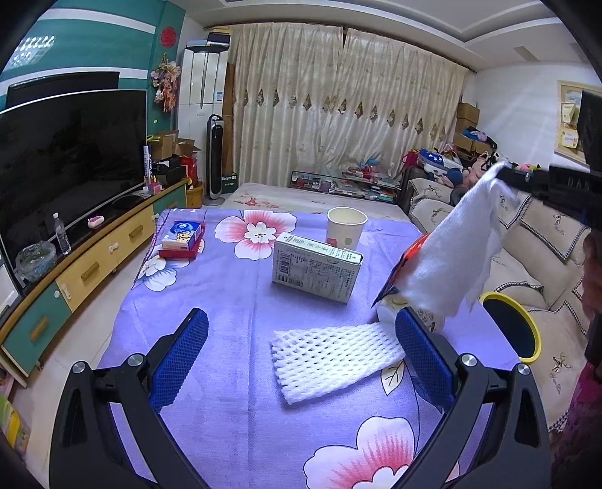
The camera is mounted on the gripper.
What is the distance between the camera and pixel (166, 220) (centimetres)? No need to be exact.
43

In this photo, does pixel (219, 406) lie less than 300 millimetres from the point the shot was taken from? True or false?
true

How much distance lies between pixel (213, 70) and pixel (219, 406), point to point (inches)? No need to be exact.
109

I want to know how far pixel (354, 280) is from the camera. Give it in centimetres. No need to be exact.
30

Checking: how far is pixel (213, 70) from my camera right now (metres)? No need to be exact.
1.82

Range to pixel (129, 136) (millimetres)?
1297

